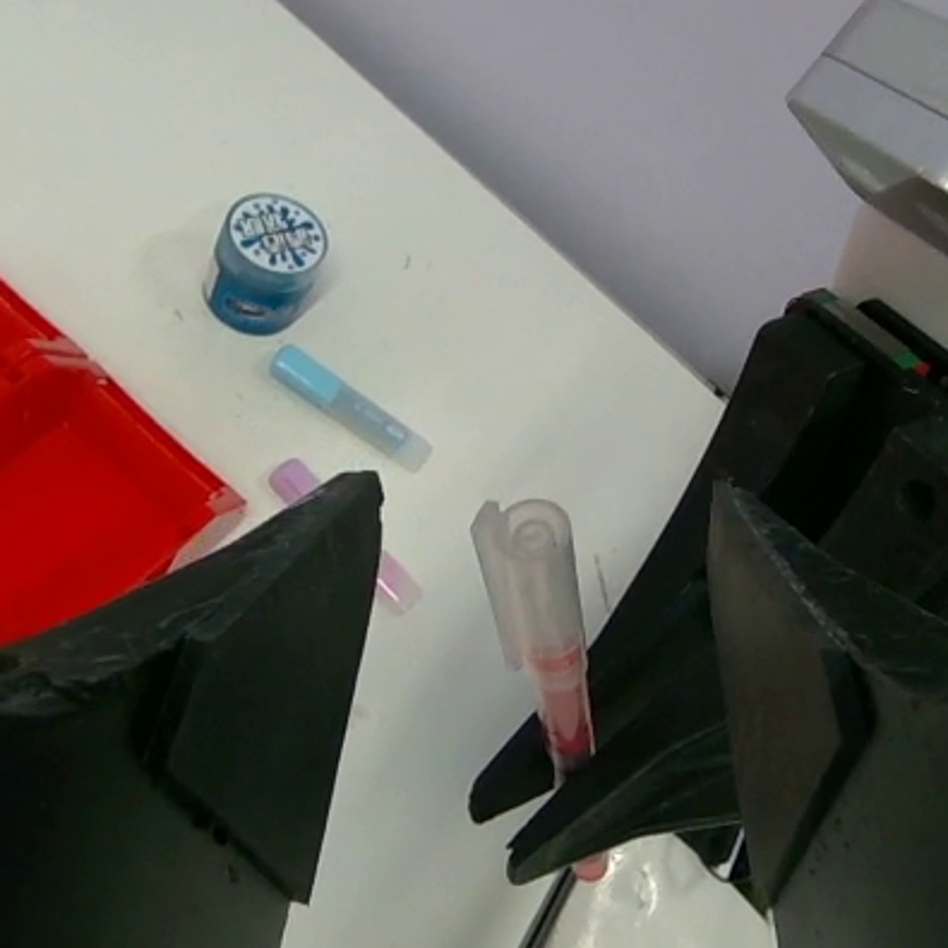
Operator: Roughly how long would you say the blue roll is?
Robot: 0.091 meters
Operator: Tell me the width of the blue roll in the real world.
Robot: 0.064 meters
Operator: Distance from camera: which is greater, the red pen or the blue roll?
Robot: the blue roll
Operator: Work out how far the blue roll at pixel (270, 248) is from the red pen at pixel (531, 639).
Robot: 0.481 meters
